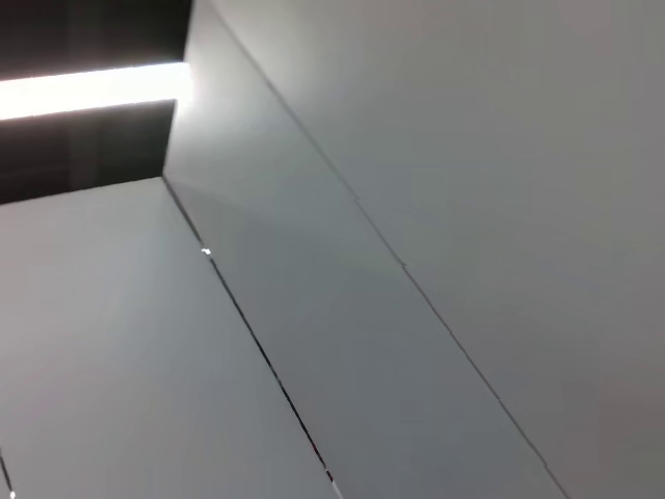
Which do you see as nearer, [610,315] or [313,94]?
[610,315]

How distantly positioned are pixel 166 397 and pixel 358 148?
49.7 centimetres

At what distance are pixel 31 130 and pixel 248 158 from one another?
2.268 meters

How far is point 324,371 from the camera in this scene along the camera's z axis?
36.07 inches

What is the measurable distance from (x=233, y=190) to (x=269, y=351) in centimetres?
27.1

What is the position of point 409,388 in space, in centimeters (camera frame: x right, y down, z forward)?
(8.6, 16.7, 76.8)

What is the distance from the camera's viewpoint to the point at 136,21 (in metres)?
2.111

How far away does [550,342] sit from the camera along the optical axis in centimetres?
58.8

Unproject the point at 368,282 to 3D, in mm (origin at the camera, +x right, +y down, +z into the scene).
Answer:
(36, 39, 786)

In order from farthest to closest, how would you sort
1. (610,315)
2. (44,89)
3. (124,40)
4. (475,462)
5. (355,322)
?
(124,40) → (44,89) → (355,322) → (475,462) → (610,315)

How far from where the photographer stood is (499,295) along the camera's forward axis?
0.623 meters

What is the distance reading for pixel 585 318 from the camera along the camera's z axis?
1.809ft

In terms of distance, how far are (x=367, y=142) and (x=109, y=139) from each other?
2710mm

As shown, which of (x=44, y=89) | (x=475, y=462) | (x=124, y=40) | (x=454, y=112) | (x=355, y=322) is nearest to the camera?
(x=454, y=112)

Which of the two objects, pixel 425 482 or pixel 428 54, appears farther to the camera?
pixel 425 482

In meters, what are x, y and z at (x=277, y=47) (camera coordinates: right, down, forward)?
(-0.079, -0.261, 0.811)

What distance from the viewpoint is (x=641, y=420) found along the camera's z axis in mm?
532

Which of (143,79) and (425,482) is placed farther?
(143,79)

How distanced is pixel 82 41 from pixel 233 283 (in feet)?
4.481

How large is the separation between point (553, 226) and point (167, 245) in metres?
0.758

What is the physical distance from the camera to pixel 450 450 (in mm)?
734

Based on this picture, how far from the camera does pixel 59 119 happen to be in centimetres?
286.0

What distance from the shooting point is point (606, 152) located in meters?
0.494
